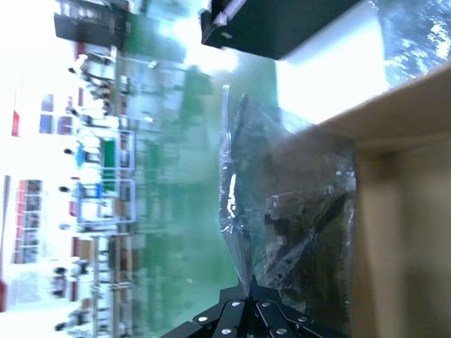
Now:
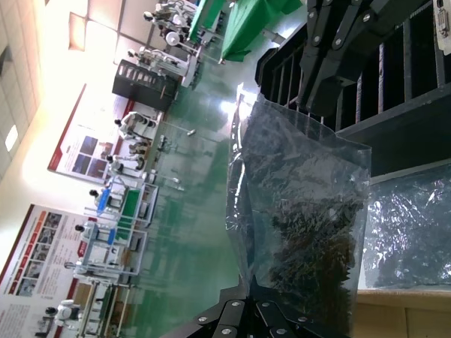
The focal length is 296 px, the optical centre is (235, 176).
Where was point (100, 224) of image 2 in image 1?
[84, 182]
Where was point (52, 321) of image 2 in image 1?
[65, 278]
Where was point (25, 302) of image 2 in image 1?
[33, 268]
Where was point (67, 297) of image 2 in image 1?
[72, 255]
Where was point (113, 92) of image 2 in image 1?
[57, 35]
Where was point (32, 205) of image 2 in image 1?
[7, 176]
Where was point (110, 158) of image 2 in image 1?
[74, 111]
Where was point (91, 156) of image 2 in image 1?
[52, 113]
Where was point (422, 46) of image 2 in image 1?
out of view
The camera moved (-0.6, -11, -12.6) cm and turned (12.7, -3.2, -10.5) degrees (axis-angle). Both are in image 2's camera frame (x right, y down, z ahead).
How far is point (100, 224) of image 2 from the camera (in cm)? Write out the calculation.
Same point in image 1: (84, 182)
Lens distortion: small
With the camera's turn undone = (84, 182) rotated by (-12.7, 3.2, 10.5) degrees = (97, 221)
Shift in x = 97 - 100 = -3 px, too small to triangulate
Estimated depth ≈ 628.0 cm
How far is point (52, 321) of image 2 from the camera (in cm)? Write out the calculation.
Same point in image 1: (65, 278)
Lens distortion: small
With the camera's turn undone = (65, 278) rotated by (-12.7, 3.2, 10.5) degrees = (49, 318)
Shift in x = 49 - 52 = -3 px, too small to triangulate
Estimated depth ≈ 612.6 cm
